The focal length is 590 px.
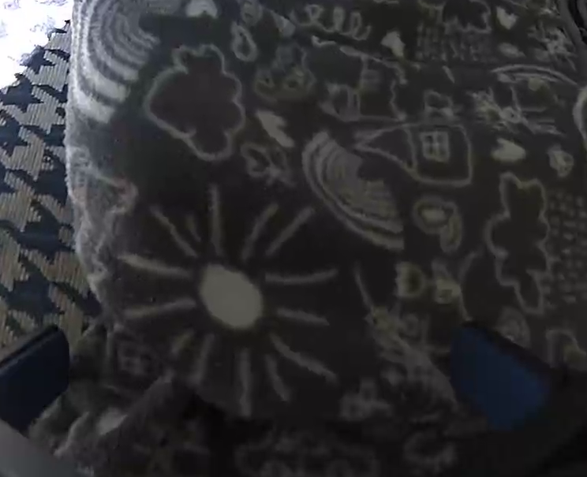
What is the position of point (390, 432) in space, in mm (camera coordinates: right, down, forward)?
(26, 52, 149)

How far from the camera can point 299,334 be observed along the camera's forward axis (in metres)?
0.150

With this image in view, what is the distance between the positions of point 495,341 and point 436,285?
42 mm

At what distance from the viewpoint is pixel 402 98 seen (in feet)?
0.661

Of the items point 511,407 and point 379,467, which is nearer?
point 511,407

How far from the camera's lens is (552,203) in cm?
17.7

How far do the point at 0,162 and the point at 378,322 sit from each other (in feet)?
0.466

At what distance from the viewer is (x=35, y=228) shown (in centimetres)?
18.0

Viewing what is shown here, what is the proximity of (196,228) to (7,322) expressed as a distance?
0.226ft

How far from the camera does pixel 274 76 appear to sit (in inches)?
7.26

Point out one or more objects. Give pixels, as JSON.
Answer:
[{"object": "doodle-print fleece garment", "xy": [404, 162]}]

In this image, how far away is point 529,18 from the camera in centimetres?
24.3

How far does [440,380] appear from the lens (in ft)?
0.501

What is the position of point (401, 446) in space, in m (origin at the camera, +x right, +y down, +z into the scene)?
(0.029, 0.055, 0.147)

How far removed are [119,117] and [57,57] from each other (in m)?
0.100

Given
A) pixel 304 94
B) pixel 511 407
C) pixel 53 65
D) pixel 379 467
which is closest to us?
pixel 511 407

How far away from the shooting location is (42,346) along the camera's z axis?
0.120 metres

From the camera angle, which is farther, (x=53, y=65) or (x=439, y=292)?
(x=53, y=65)
